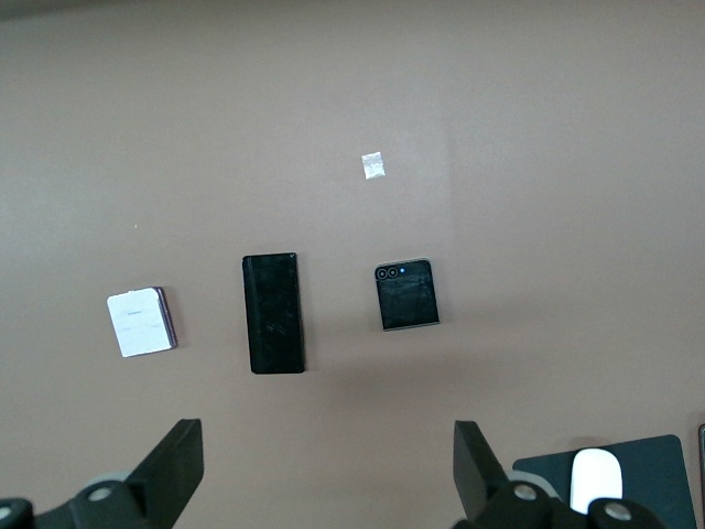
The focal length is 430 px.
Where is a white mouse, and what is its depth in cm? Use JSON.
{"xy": [595, 475], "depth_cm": 52.6}
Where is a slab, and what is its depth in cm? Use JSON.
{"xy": [274, 313], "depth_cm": 55.4}
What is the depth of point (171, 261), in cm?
56.5
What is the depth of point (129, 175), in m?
0.555
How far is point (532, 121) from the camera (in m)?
0.501
